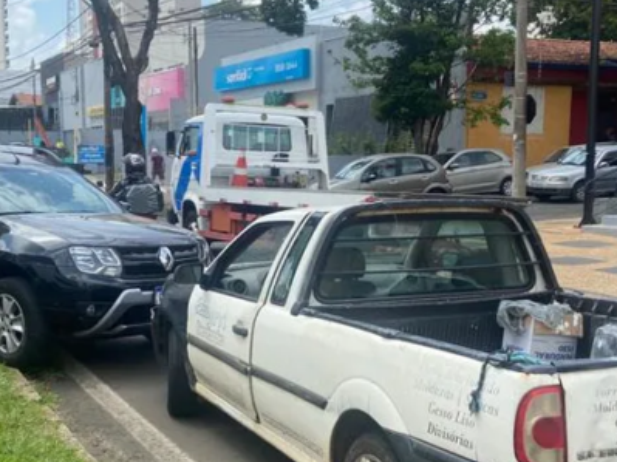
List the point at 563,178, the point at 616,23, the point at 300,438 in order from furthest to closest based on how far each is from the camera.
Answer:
the point at 616,23, the point at 563,178, the point at 300,438

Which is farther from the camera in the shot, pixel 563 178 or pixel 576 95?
pixel 576 95

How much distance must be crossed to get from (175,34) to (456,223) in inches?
2094

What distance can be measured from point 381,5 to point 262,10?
557 cm

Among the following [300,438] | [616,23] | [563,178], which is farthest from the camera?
[616,23]

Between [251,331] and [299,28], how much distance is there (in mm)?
24335

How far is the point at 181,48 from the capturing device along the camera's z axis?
6473 cm

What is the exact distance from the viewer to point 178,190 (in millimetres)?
18066

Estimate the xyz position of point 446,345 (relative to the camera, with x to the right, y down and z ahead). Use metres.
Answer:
(0.52, 0.43, 3.66)

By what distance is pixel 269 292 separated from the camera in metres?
5.10

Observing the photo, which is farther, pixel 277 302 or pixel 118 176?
pixel 118 176

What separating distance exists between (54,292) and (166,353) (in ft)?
3.46

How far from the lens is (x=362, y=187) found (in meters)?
24.1

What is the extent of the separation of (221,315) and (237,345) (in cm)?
30

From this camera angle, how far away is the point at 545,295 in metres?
5.30

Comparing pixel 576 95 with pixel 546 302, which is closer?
pixel 546 302

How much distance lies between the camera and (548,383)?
321cm

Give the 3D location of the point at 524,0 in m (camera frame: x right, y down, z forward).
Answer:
(4.28, -4.55, 19.48)

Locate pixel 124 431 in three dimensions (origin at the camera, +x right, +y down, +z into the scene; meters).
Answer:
(-1.19, 1.30, 6.18)

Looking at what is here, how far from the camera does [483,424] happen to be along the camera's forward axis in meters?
3.33

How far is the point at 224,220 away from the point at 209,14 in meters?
17.2

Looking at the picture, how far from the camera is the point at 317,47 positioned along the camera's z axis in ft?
123

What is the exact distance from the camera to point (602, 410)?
10.7ft
